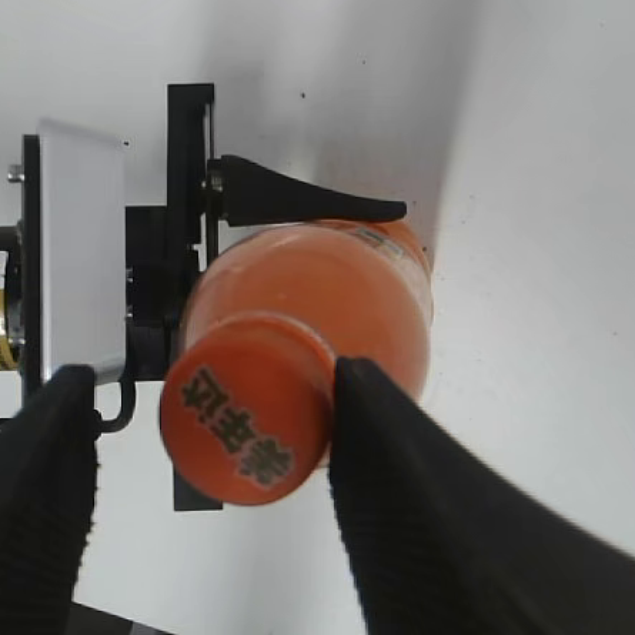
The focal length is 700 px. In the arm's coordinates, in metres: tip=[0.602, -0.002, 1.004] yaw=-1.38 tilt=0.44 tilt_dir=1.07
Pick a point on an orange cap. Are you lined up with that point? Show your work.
Orange cap: pixel (249, 393)
Going straight down, the gripper lands at: (215, 415)
Error right in the picture ≈ 0.007 m
Error up in the picture ≈ 0.006 m
Picture right, in the arm's axes = (cos(yaw), sin(yaw)) = (cos(-1.38), sin(-1.38)) = (0.190, -0.982)
Picture up, in the arm's axes = (-sin(yaw), cos(yaw)) = (0.982, 0.190)
Move = error right × picture right + error up × picture up = 0.007 × (0.190, -0.982) + 0.006 × (0.982, 0.190) = (0.007, -0.006) m
Goal = tip + move = (0.602, -0.002) + (0.007, -0.006) = (0.609, -0.008) m
Distance to move = √(0.007² + (-0.006)²) = 0.009 m
Lined up (within 0.02 m)? 0.009 < 0.02, so yes
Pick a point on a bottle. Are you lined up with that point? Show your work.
Bottle: pixel (301, 296)
Going straight down, the gripper lands at: (215, 415)
Error right in the picture ≈ 0.008 m
Error up in the picture ≈ 0.016 m
Picture right, in the arm's axes = (cos(yaw), sin(yaw)) = (cos(-1.38), sin(-1.38)) = (0.190, -0.982)
Picture up, in the arm's axes = (-sin(yaw), cos(yaw)) = (0.982, 0.190)
Move = error right × picture right + error up × picture up = 0.008 × (0.190, -0.982) + 0.016 × (0.982, 0.190) = (0.017, -0.005) m
Goal = tip + move = (0.602, -0.002) + (0.017, -0.005) = (0.619, -0.007) m
Distance to move = √(0.017² + (-0.005)²) = 0.018 m
Lined up (within 0.02 m)? 0.018 < 0.02, so yes
